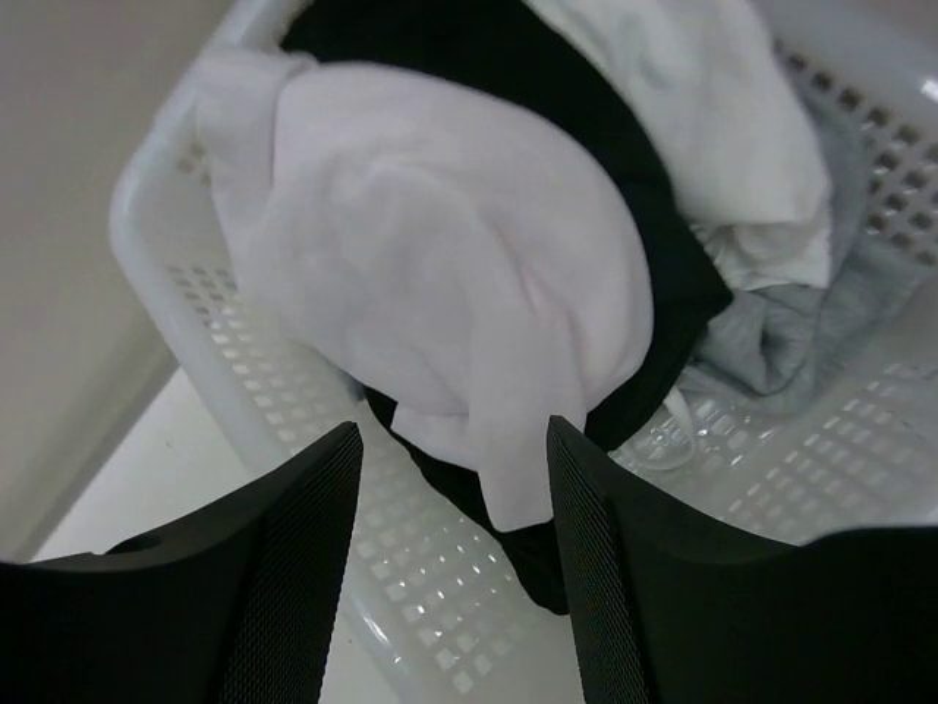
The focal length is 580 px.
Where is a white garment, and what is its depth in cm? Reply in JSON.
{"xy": [428, 235], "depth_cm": 19.6}
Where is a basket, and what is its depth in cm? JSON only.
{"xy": [434, 602], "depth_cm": 23.3}
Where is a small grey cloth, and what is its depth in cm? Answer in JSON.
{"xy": [770, 352], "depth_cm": 22.4}
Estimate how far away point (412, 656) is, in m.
0.211
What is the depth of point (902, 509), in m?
0.232
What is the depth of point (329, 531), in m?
0.118
